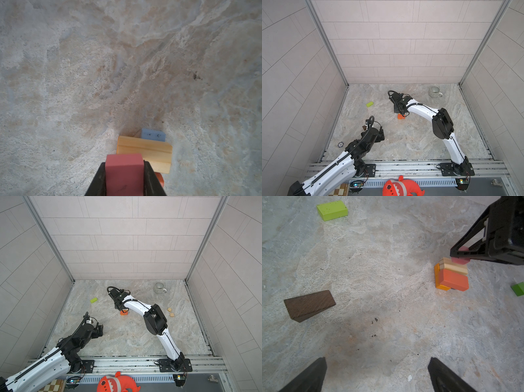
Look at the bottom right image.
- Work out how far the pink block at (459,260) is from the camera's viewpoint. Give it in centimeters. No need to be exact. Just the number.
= 24
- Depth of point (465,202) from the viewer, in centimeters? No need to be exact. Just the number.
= 49
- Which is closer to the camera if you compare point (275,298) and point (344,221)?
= point (275,298)
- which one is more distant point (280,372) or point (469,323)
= point (469,323)
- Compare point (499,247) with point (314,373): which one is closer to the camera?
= point (314,373)
